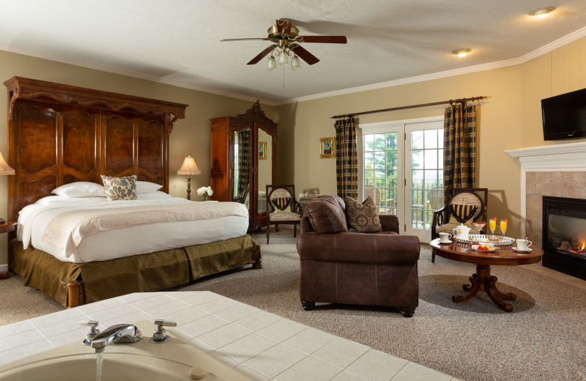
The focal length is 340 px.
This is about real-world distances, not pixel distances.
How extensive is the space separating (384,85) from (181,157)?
351 centimetres

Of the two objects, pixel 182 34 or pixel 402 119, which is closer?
pixel 182 34

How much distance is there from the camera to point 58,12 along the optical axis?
3215 mm

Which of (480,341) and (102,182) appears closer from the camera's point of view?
(480,341)

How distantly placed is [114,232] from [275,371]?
2.47 metres

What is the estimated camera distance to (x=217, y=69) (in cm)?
491

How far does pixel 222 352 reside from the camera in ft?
3.17

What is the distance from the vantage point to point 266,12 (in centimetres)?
325

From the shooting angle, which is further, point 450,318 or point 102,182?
point 102,182

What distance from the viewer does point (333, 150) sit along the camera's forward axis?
629 cm

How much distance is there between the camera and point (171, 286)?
3291 mm

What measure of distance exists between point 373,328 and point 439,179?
3.45m

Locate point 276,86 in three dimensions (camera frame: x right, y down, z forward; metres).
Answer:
(-0.28, -1.78, 5.89)

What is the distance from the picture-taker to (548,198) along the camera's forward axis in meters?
4.10

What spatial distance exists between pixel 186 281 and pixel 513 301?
296cm

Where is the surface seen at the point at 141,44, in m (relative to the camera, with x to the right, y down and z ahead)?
(-1.75, -1.69, 3.97)

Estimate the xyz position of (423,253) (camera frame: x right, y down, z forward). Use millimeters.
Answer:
(1820, 877, 4809)

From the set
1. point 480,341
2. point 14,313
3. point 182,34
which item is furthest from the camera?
point 182,34

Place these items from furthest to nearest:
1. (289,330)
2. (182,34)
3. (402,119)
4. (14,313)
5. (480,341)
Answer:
(402,119) → (182,34) → (14,313) → (480,341) → (289,330)

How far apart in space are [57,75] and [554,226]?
20.8ft

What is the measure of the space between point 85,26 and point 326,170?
4210 millimetres

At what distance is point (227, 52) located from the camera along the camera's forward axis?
4.27m

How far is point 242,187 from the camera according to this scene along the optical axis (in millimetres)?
5914
